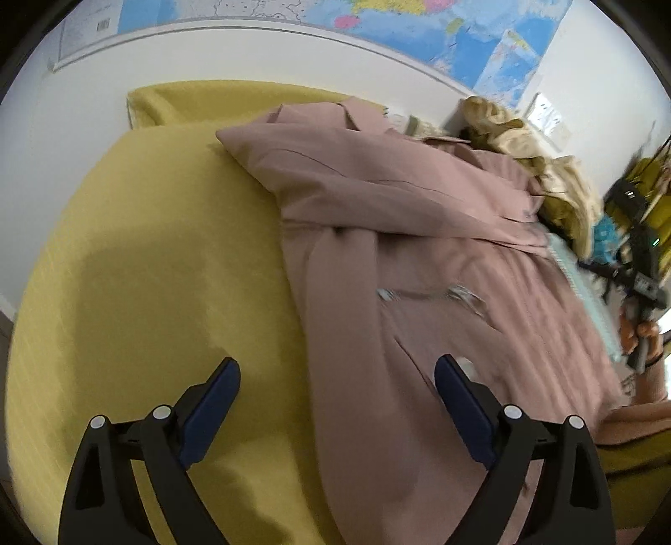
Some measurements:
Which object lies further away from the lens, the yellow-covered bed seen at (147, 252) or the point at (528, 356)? the point at (528, 356)
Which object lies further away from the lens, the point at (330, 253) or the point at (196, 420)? the point at (330, 253)
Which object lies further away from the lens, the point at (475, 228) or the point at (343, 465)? the point at (475, 228)
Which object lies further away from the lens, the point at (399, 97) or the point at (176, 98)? the point at (399, 97)
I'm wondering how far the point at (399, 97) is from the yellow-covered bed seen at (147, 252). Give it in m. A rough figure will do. roughly 0.46 m
